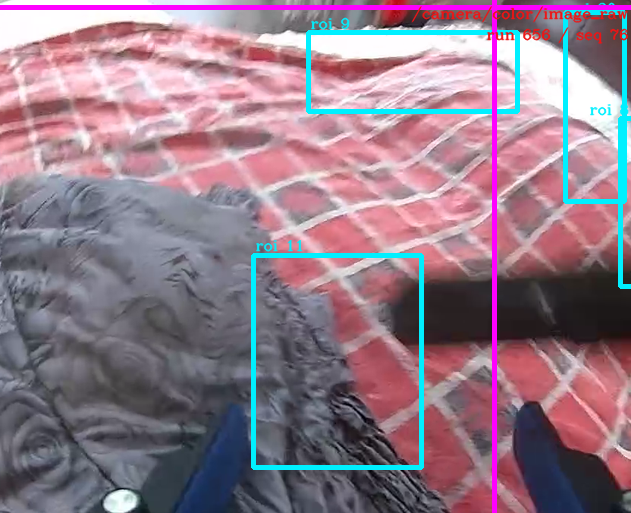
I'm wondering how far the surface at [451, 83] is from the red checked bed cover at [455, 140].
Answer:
13.6 cm
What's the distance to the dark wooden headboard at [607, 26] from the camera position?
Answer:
173.8 cm
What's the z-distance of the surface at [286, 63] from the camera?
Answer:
62.6 cm
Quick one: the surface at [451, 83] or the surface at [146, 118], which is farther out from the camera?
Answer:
the surface at [451, 83]
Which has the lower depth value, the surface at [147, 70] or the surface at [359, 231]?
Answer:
the surface at [359, 231]
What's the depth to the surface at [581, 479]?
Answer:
7.4 cm
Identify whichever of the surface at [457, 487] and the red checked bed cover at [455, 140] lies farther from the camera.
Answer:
the red checked bed cover at [455, 140]
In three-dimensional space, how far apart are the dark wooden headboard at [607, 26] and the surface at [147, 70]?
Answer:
220.1 cm
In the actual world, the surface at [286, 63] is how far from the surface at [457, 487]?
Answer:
58.4 cm
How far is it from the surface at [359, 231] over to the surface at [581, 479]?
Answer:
27.8 cm
